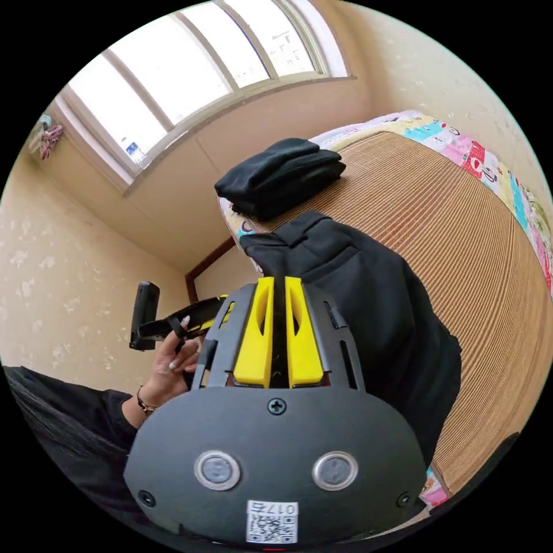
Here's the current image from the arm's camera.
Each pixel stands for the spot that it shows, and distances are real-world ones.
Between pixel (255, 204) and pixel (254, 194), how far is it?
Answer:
~2.8 cm
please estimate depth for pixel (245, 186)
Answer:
~37.6 cm
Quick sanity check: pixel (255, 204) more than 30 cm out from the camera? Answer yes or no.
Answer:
Yes
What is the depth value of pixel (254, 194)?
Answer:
~38.2 cm
